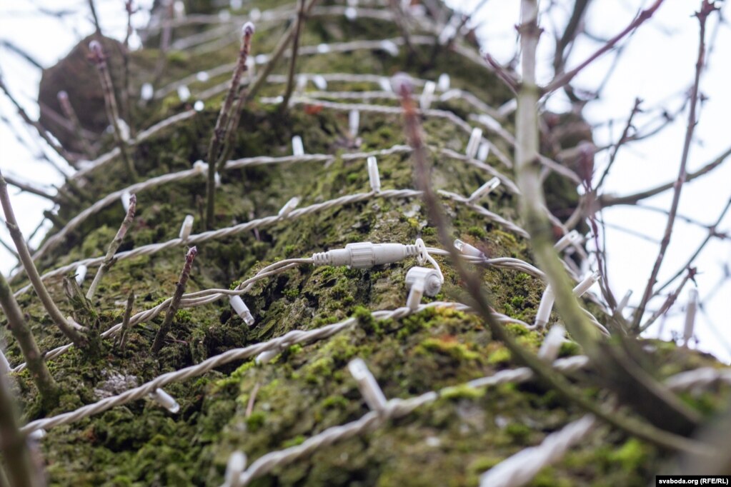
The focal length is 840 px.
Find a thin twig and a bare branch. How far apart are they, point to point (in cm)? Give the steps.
Thin twig: at (485, 306), depth ≈ 48.1 cm
Bare branch: at (113, 248), depth ≈ 67.1 cm
Offset across the image ≈ 27.1 cm
Depth offset = 67.1 - 48.1 = 19.0 cm
Total distance = √(offset across the image² + depth offset²) = √(27.1² + 19.0²) = 33.1 cm
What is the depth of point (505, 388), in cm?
53.9
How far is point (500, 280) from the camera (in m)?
0.706
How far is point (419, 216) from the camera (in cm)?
76.3
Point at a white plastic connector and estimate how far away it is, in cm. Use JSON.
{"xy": [364, 255], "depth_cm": 67.8}
